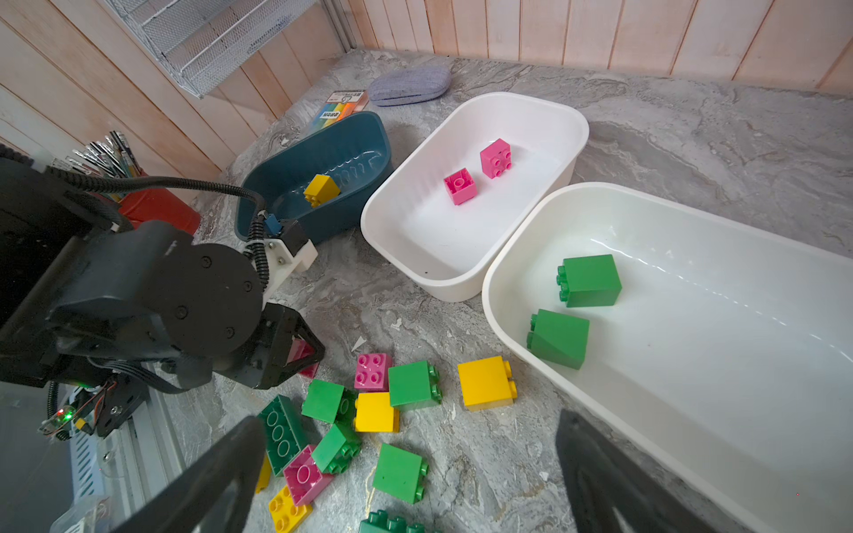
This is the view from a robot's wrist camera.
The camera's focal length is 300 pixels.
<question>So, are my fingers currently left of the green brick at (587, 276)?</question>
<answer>Yep.</answer>
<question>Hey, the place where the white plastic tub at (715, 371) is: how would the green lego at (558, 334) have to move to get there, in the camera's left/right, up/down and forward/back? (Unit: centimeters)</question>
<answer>10.9 right, then 2.1 down, then 1.9 back</answer>
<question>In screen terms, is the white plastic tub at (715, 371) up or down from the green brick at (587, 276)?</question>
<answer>down</answer>
